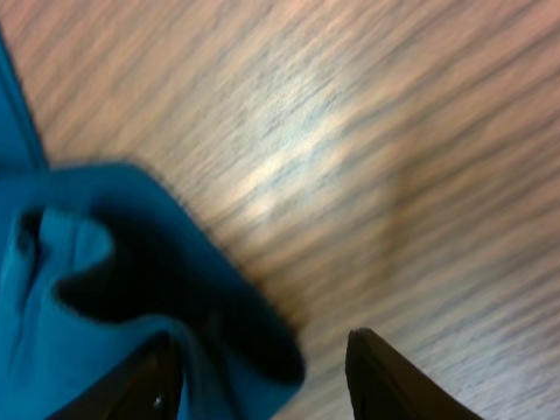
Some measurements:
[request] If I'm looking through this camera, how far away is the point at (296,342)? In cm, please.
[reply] I'd estimate 13.3 cm.
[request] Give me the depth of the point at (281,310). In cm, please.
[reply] Estimated at 13.3 cm.
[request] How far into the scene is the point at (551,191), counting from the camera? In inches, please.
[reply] The camera is 4.4 in from the point at (551,191).
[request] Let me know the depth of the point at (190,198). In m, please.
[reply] Somewhere near 0.133 m.
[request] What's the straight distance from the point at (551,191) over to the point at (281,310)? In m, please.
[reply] The distance is about 0.090 m.
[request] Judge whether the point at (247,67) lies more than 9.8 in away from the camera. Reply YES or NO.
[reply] NO
